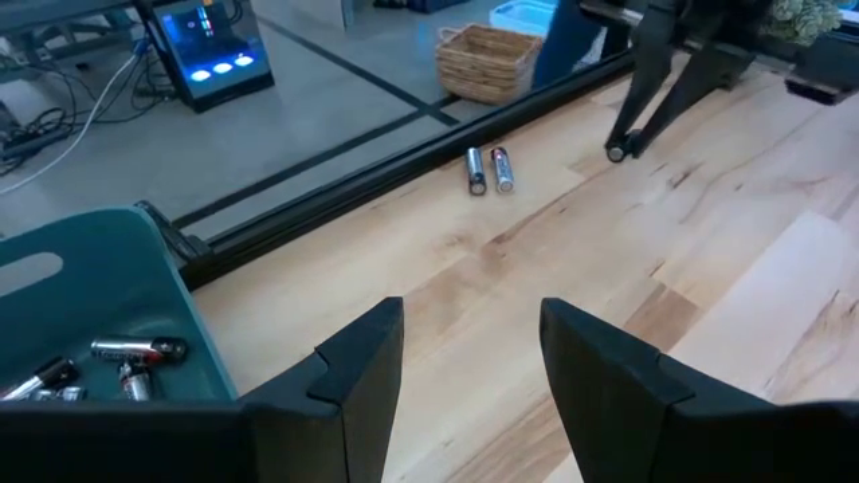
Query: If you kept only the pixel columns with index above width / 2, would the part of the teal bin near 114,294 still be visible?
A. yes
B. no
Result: B. no
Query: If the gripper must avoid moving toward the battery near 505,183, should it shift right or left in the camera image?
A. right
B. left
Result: B. left
